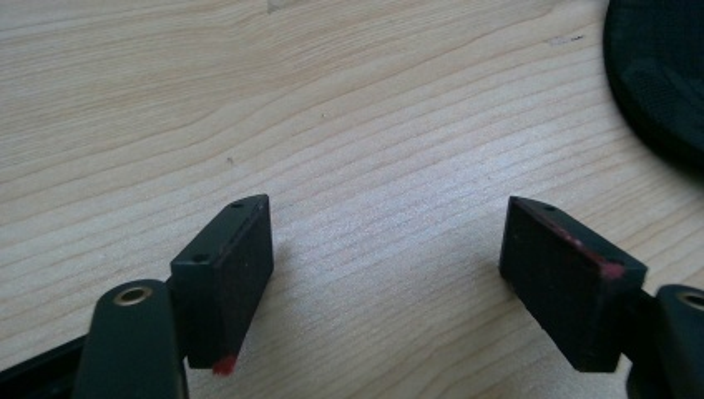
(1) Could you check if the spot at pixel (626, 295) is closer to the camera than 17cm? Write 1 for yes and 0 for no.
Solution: 1
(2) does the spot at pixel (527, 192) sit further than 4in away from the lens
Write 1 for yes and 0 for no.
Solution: 1
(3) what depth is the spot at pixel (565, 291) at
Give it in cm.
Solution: approx. 9.0cm
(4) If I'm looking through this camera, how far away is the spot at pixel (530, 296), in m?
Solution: approx. 0.117m
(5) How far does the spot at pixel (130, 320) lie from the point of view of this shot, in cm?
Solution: approx. 6.2cm
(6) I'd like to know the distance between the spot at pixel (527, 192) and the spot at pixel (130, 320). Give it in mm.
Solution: approx. 176mm
